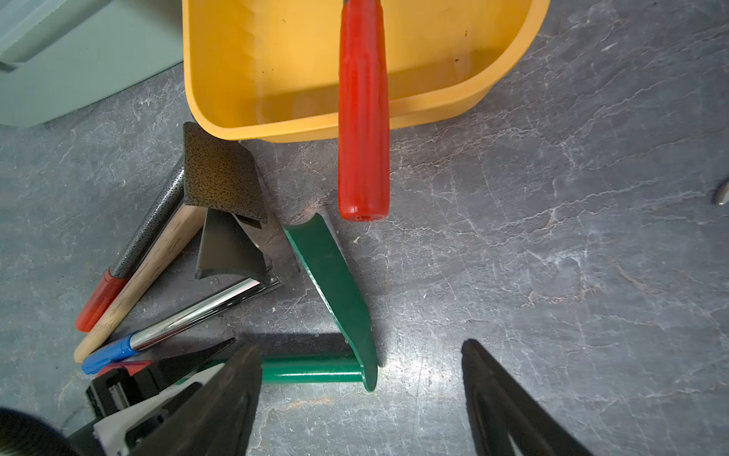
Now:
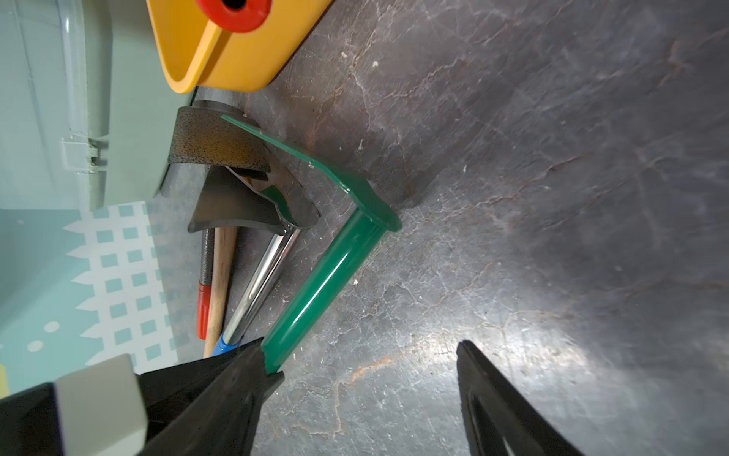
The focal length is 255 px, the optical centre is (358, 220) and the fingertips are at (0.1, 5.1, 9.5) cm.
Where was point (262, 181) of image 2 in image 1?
[256, 229]
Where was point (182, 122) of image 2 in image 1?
[191, 149]
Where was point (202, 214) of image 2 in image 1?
[206, 261]
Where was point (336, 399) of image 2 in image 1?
[264, 421]
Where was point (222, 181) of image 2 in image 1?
[221, 221]
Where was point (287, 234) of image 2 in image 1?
[269, 285]
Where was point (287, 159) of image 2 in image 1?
[279, 208]
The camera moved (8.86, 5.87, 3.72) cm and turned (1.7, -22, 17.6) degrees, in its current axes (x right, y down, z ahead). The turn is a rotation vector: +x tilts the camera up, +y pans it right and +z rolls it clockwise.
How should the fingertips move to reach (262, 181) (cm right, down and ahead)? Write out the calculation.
Match in image 1: (256, 229)
Lens distortion: small
Corrected for the turn = (256, 229) rotated by (-1.7, 22, -17.6) degrees = (365, 250)
Parallax in x = 365 - 262 = 103 px
Pixels from centre = 365 - 358 = 7 px
Depth = (focal length * move right - pixels from centre * move ahead) / parallax = (255 * 8.86 - 7 * 3.72) / 103 = (2259.3 - 26.04) / 103 = 2233.26 / 103 = 21.7 cm
Right of the camera ~ -8.2 cm
Down from the camera ~ -3.1 cm
From the fingertips = (right, down, depth) - fingertips = (-8.2, -3.1, 21.7) - (0.1, 5.1, 9.5) = (-8.3, -8.2, 12.2) cm
Between the fingers? no
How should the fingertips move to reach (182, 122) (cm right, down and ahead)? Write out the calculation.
Match in image 1: (191, 149)
Lens distortion: small
Corrected for the turn = (191, 149) rotated by (-1.7, 22, -17.6) degrees = (297, 199)
Parallax in x = 297 - 182 = 115 px
Pixels from centre = 297 - 358 = -61 px
Depth = (focal length * move right - pixels from centre * move ahead) / parallax = (255 * 8.86 - (-61) * 3.72) / 115 = (2259.3 - (-226.92)) / 115 = 2486.22 / 115 = 21.6 cm
Right of the camera ~ -14.9 cm
Down from the camera ~ -7.8 cm
From the fingertips = (right, down, depth) - fingertips = (-14.9, -7.8, 21.6) - (0.1, 5.1, 9.5) = (-15.0, -12.9, 12.1) cm
Between the fingers? no
